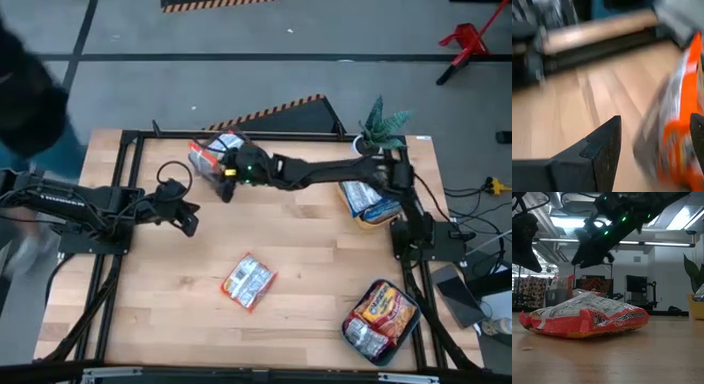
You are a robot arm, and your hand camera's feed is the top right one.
Is point x=529, y=126 further away from the camera than the blurred red-orange packet seen at x=680, y=122?
Answer: Yes.
How far is the blurred red-orange packet seen at x=680, y=122 away from point x=596, y=105 (centimeters)? No need to be exact. Write numbers in words.
Answer: Nineteen centimetres.
I'd like the distance from the camera to point x=566, y=76. In centimeters, please. No need to be exact. Write numbers in words.
Answer: Thirty-seven centimetres.
What depth does the camera see point x=596, y=105 at (centimeters)? No need to be exact. Write numbers in words.
Answer: Thirty centimetres.
distance from camera to point x=663, y=53 (centimeters)? No need to be exact. Write numbers in words.
Answer: Thirty-seven centimetres.
Next: point x=623, y=61 or point x=608, y=24, which is closer to the camera?
Answer: Point x=623, y=61.
Say the depth of point x=529, y=148. In centimeters, please. No need to be exact. Write numbers in words.
Answer: Twenty-seven centimetres.
Point x=608, y=24 from point x=529, y=148, distance (centimeters)? No need to be exact. Write numbers in words.
Answer: Thirty-seven centimetres.
